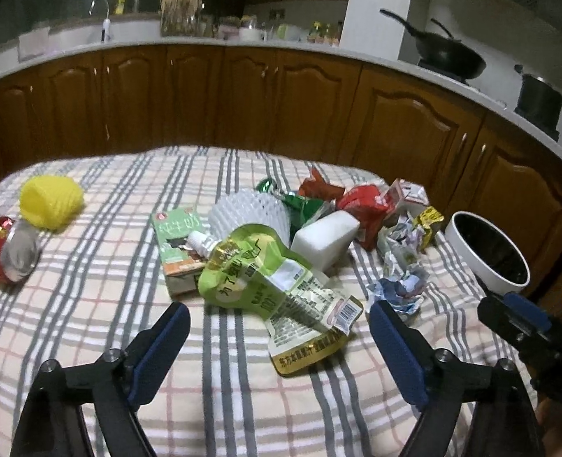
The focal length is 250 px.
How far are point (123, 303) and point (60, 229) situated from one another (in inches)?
6.02

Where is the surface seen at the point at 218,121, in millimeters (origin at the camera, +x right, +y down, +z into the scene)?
(-392, -676, 1461)

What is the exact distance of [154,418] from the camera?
114mm

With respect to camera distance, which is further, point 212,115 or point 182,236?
point 212,115

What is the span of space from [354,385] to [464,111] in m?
0.781

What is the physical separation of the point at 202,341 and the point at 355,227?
17.9cm

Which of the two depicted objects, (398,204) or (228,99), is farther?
(228,99)

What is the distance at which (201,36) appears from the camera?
138.4 cm

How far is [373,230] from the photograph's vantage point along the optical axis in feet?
0.949

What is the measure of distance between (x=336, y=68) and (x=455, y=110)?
466 millimetres

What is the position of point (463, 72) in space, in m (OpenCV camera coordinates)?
(0.709, -0.606, 0.645)

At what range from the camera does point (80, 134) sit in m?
0.919

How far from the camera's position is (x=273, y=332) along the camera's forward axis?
0.184m

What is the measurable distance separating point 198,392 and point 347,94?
0.964 metres

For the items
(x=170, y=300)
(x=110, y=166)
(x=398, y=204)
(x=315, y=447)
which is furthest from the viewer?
(x=110, y=166)

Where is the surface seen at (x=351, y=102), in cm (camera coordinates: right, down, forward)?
(26.0, -46.4, 82.5)

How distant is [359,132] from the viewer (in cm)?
84.8

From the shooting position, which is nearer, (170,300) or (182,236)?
(170,300)

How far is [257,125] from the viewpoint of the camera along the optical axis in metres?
1.230

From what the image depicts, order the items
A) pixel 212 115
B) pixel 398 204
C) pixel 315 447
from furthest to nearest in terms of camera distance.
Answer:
pixel 212 115 > pixel 398 204 > pixel 315 447

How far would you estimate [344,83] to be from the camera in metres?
0.812

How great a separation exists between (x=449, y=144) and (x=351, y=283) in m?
0.662

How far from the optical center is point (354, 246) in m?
0.297
